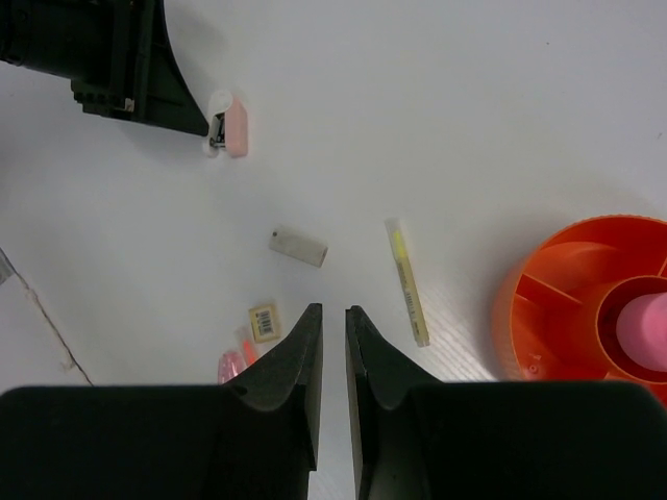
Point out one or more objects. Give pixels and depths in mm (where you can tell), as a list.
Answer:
- pink tube (641,325): 206 mm
- pale-yellow pen (406,281): 370 mm
- orange divided bowl (521,302)

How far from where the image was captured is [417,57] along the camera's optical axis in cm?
41.7

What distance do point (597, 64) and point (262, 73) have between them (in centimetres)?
33.5

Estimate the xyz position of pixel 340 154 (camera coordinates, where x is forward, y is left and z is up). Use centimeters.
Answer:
(40.9, 0.1, 10.0)

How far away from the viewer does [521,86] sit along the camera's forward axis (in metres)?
0.393

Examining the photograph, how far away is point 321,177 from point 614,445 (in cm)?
39.0

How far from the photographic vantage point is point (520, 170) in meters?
0.378

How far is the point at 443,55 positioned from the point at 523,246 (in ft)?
0.686

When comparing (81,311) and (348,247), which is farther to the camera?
(81,311)

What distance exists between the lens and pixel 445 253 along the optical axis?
374mm

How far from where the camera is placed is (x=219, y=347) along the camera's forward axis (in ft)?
1.279

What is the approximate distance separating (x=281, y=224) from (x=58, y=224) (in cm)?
25.4

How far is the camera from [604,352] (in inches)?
9.08

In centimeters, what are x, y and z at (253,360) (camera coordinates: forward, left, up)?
(38.1, 8.1, -9.8)

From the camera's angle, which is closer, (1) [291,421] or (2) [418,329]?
(1) [291,421]

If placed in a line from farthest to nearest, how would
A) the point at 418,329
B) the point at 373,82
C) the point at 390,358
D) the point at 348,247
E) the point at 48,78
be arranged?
1. the point at 48,78
2. the point at 373,82
3. the point at 348,247
4. the point at 418,329
5. the point at 390,358

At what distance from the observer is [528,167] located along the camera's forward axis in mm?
377

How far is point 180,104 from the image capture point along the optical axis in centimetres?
35.8
